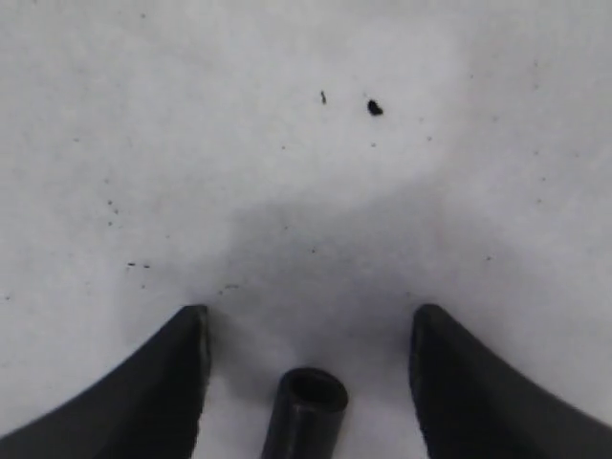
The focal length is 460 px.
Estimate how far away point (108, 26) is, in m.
0.106
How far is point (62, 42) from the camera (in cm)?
10.7
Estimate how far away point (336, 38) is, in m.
0.109
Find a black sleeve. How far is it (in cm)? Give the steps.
Location: (308, 412)
Opposite edges: (272, 409), (341, 426)
Size in the image = √((341 − 272)² + (426 − 409)²) = 71 px
Actual size ≈ 1.7 cm
Distance = focal length × actual size / size in the image = 460 × 1.7 / 71 = 11.0 cm
